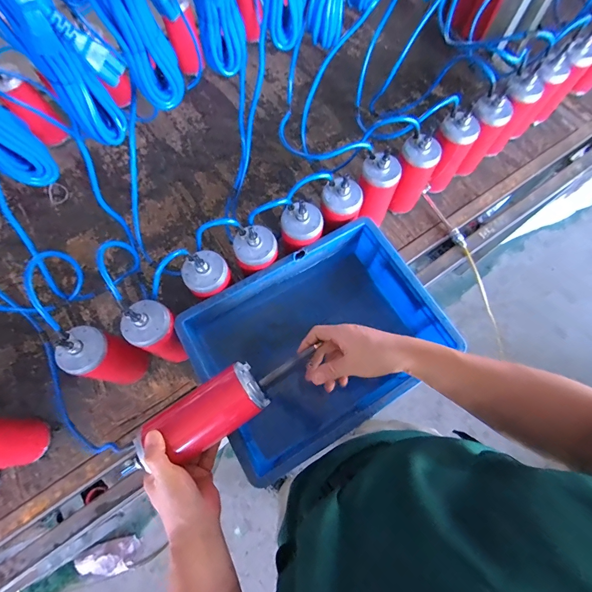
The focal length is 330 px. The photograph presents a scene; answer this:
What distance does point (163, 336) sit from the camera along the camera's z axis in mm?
520

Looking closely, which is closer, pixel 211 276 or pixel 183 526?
pixel 183 526

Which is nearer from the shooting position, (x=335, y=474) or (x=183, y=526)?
(x=183, y=526)

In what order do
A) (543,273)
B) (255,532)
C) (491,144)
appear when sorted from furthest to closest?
(543,273), (255,532), (491,144)

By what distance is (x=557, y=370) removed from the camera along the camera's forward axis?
1.429 metres

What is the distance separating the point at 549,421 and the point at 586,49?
817mm

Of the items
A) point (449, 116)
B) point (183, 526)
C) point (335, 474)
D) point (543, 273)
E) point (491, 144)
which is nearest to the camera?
point (183, 526)

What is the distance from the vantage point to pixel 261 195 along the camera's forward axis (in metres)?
0.805

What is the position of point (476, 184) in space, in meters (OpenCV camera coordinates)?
(0.436, -0.271, 0.788)

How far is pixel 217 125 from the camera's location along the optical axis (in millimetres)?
878

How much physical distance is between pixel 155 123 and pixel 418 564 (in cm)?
101.7

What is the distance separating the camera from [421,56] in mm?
896

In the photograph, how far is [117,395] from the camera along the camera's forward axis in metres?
0.632

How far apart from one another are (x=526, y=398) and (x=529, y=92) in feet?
2.166

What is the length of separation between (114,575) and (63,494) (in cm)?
86.9

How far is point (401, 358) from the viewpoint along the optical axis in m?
0.446

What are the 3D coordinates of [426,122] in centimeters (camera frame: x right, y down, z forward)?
(25.6, -34.2, 64.0)

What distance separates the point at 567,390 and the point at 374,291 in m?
0.362

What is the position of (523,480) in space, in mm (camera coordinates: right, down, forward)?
(173, 139, 246)

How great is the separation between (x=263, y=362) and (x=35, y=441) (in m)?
0.437

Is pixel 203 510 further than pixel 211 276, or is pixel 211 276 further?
pixel 211 276

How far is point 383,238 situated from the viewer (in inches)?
23.35

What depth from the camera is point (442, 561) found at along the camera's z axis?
0.216 meters
